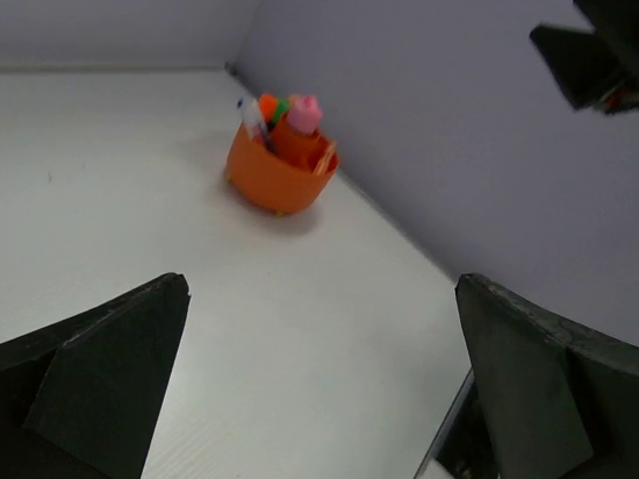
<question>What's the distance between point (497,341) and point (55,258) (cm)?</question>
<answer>It comes to 45.1cm.</answer>
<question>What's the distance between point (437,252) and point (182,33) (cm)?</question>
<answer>It comes to 61.2cm.</answer>
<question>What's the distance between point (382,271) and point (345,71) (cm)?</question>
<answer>It comes to 39.3cm.</answer>
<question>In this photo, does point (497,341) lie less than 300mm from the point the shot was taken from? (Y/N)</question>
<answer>Y</answer>
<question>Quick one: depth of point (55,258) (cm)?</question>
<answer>Estimated at 45.0cm.</answer>
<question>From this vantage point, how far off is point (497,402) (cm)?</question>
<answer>11.6cm or so.</answer>
